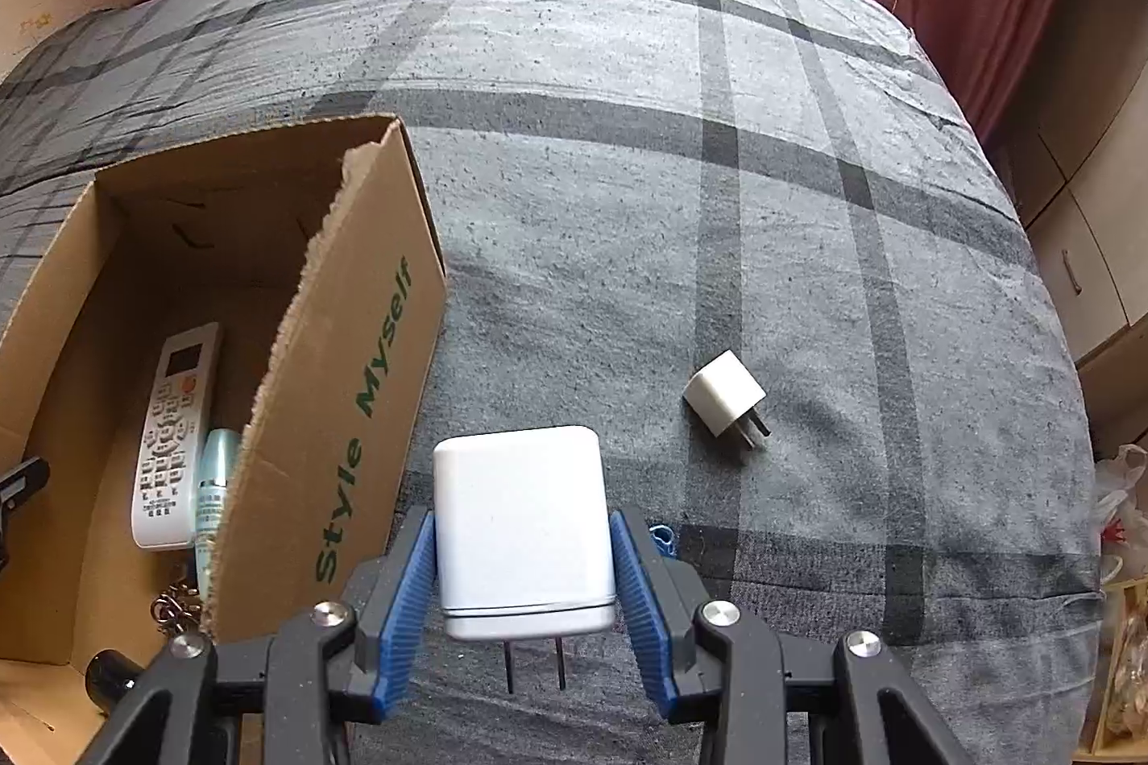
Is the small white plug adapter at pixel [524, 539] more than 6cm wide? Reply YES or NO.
NO.
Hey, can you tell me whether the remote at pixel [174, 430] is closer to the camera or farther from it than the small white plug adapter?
Farther.
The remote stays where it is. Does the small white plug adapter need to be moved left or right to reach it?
Left.
